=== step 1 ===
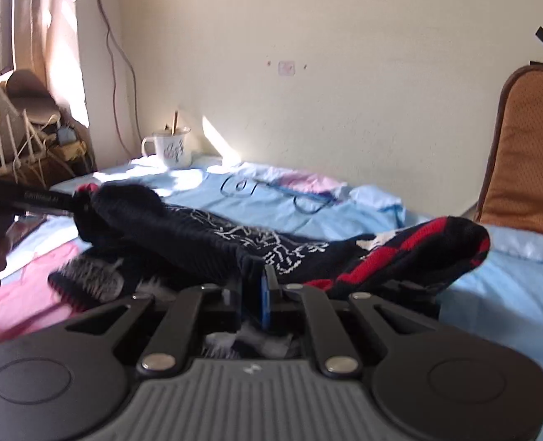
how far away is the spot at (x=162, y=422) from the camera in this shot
4.1cm
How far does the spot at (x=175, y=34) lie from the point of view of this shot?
61.5cm
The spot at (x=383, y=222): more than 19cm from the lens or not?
yes
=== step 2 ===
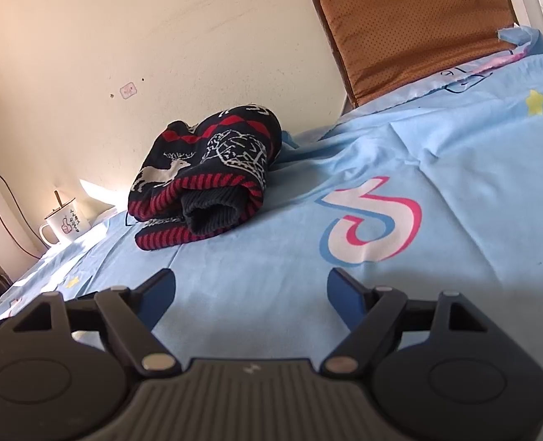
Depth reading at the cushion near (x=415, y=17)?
36.8cm
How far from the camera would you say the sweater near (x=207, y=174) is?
27.9cm
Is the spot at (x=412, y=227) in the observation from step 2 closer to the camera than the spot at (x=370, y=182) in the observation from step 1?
yes
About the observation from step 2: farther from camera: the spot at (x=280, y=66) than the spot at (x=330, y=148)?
yes
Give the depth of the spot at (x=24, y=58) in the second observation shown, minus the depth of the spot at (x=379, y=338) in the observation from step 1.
38.4cm
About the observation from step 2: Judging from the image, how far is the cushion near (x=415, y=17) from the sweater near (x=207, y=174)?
40.6cm
